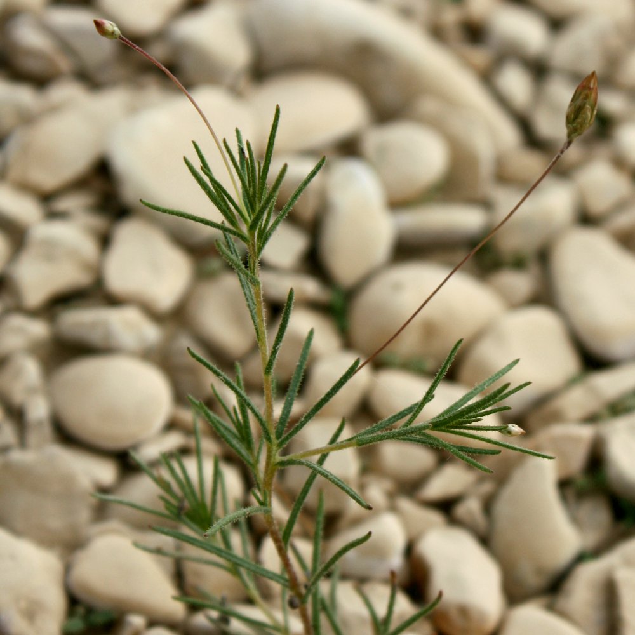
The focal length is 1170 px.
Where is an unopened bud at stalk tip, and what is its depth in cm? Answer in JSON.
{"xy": [582, 107], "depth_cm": 22.1}
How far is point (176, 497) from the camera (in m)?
0.319
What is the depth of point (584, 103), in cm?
22.1
